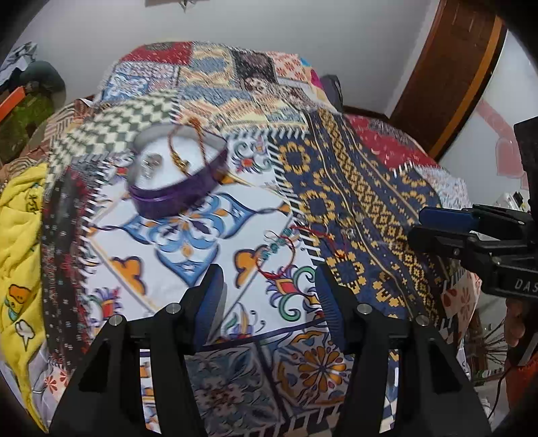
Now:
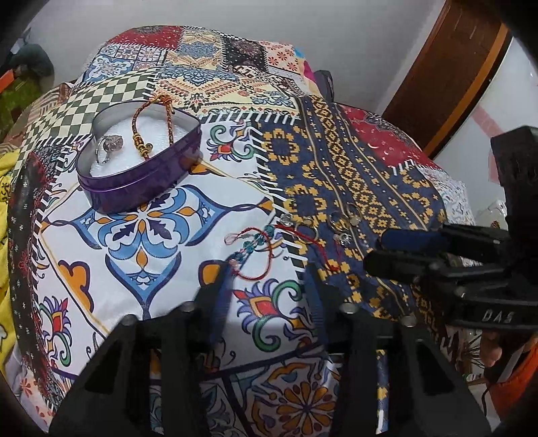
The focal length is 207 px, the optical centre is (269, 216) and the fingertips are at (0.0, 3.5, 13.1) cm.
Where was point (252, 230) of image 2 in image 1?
[274, 228]
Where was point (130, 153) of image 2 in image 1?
[170, 169]
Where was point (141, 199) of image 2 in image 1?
[182, 206]
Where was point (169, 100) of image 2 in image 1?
[198, 122]
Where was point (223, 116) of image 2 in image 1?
[244, 134]
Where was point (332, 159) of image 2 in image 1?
[339, 166]
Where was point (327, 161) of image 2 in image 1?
[334, 169]
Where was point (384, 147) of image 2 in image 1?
[385, 152]
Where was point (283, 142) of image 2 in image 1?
[296, 154]
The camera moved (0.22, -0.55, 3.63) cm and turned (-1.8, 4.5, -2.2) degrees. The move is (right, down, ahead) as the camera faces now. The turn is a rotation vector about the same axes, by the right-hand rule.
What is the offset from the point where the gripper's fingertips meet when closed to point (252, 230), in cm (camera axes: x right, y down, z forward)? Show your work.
In image 1: (274, 228)
Lens distortion: too large to triangulate
Depth: about 14.1 cm
Right of the camera = (x - centre x) * depth / focal length = (252 - 269) * 14.1 / 207 = -1.2 cm
Down from the camera = (y - centre y) * depth / focal length = (230 - 216) * 14.1 / 207 = 1.0 cm
From the fingertips = (right, down, depth) - fingertips = (-1.2, 1.0, 14.1) - (0.0, 3.5, 13.1) = (-1.2, -2.5, 1.0) cm
Between the fingers? no
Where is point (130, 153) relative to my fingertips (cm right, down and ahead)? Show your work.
In image 1: (170, 169)
Lens distortion: too large to triangulate
Depth: about 11.8 cm
Right of the camera: about -10.0 cm
Down from the camera: about -4.5 cm
From the fingertips = (right, down, depth) - fingertips = (-10.0, -4.5, 11.8) - (0.0, 3.5, 13.1) = (-10.0, -8.0, -1.3) cm
Between the fingers? no
